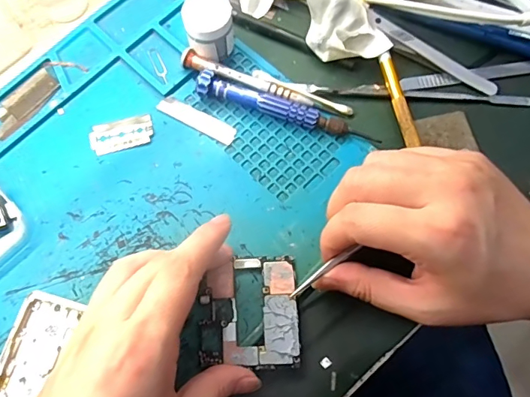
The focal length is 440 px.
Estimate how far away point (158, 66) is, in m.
0.313
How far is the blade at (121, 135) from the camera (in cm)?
30.1
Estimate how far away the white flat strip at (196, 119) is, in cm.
30.2
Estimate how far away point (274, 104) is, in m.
0.286
